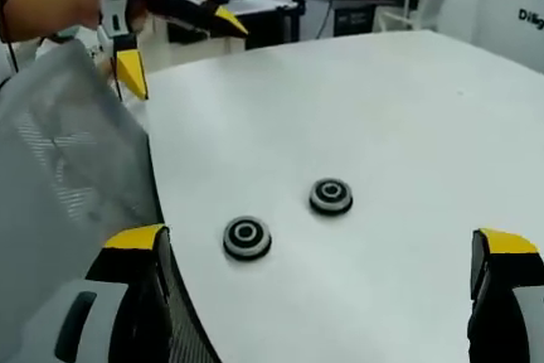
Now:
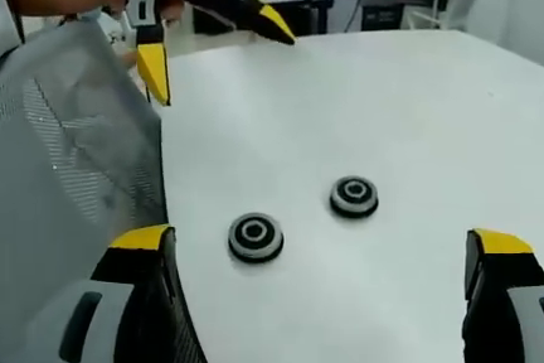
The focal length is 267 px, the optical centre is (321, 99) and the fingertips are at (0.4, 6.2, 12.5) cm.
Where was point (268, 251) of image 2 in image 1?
[259, 249]
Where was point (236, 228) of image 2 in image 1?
[229, 230]
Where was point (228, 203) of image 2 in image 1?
[217, 207]
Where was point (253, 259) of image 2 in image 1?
[246, 256]
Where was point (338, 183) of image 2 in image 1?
[315, 185]
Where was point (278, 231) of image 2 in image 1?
[267, 231]
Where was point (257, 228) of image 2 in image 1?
[248, 229]
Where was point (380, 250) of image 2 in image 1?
[360, 247]
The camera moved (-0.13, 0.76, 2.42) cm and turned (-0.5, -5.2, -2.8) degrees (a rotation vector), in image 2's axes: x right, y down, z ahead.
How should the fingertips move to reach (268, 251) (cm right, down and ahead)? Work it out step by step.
Match in image 1: (259, 249)
Lens distortion: too large to triangulate
Estimated depth ≈ 17.1 cm
Right of the camera ≈ -3.9 cm
Down from the camera ≈ 11.1 cm
Offset = (right, down, depth) − fingertips = (-3.9, 11.1, 17.1) − (0.4, 6.2, 12.5) = (-4.3, 4.9, 4.6) cm
Between the fingers? no
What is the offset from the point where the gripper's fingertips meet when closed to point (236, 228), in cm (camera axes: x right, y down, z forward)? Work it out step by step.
Match in image 1: (229, 230)
Lens distortion: too large to triangulate
Estimated depth ≈ 18.5 cm
Right of the camera ≈ -6.7 cm
Down from the camera ≈ 10.1 cm
Offset = (right, down, depth) − fingertips = (-6.7, 10.1, 18.5) − (0.4, 6.2, 12.5) = (-7.1, 3.9, 6.0) cm
Between the fingers? no
